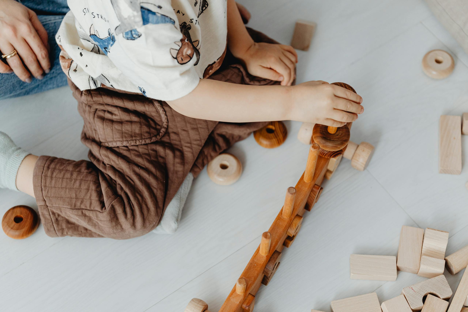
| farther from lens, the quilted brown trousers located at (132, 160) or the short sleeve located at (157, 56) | quilted brown trousers |
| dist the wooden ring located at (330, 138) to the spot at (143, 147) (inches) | 10.7 |
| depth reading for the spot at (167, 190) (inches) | 34.9 |
